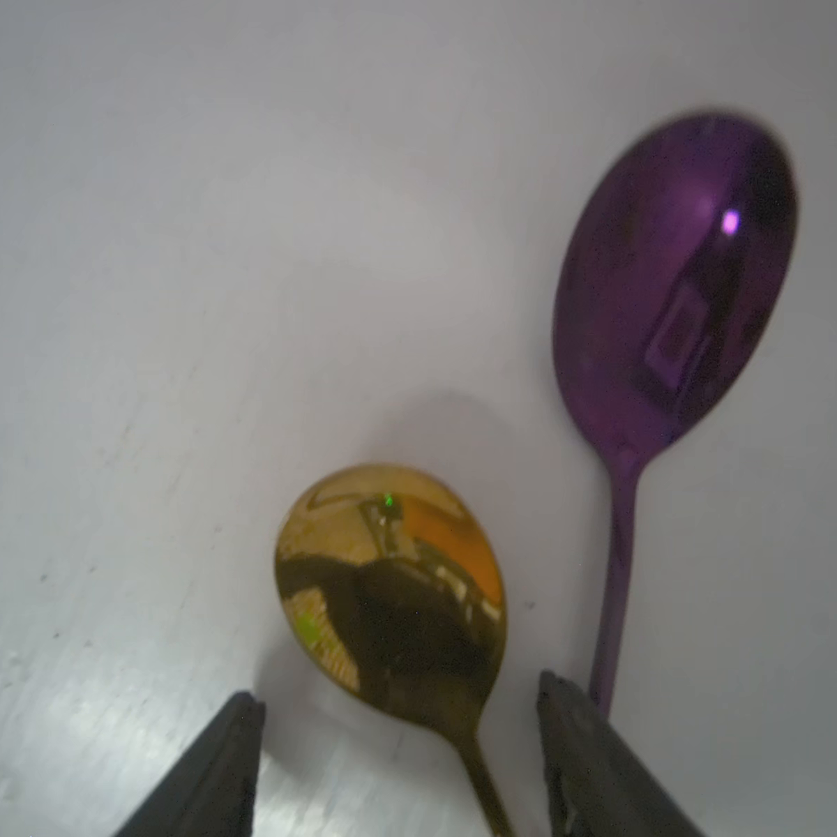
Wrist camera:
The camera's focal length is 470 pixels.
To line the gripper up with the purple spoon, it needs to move 5 cm to the right.
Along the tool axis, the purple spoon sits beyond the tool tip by 3 cm.
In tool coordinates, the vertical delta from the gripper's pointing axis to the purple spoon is 7 cm up.
